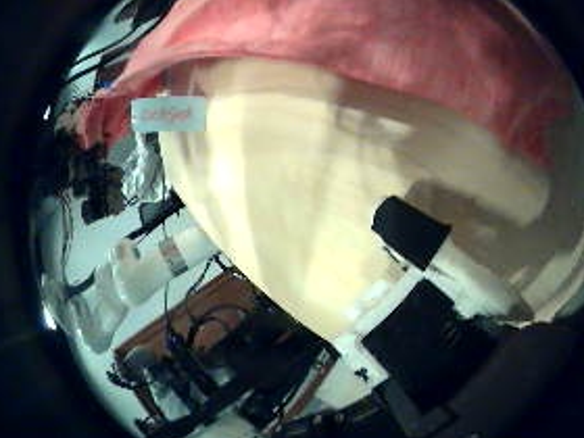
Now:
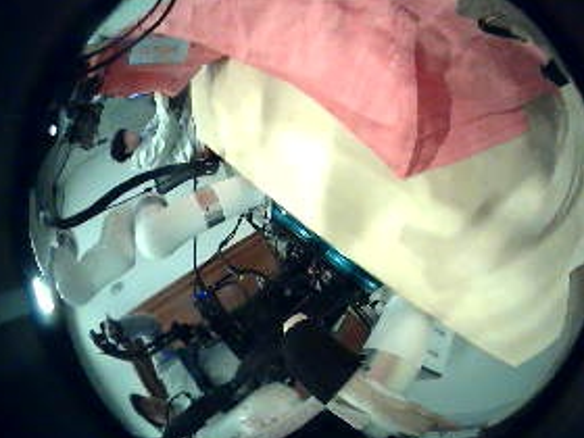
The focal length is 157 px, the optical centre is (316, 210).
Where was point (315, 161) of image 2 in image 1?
[237, 230]
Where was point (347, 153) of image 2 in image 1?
[254, 229]
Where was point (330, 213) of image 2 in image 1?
[262, 276]
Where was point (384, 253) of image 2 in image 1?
[313, 318]
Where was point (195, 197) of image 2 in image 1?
[159, 251]
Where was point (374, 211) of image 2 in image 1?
[291, 284]
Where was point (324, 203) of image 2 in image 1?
[255, 267]
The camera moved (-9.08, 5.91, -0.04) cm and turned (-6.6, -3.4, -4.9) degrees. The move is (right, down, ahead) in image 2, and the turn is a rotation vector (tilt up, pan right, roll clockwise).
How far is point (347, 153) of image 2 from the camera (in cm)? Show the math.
Match in image 1: (254, 229)
Lens distortion: small
With the camera's turn undone = (254, 229) rotated by (6.6, 3.4, 4.9) degrees = (264, 206)
Shift in x = 264 - 347 = -83 px
Pixels from centre = 264 - 316 = -52 px
Depth = (focal length × move right - pixels from centre × move ahead) / shift = (157 × (-9.08) - (-52) × (-0.04)) / (-83) = (-1425.56 - 2.08) / (-83) = -1427.64 / (-83) = 17.2 cm
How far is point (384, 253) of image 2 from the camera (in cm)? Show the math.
Match in image 1: (313, 318)
Lens distortion: too large to triangulate
Depth ≈ 18.7 cm
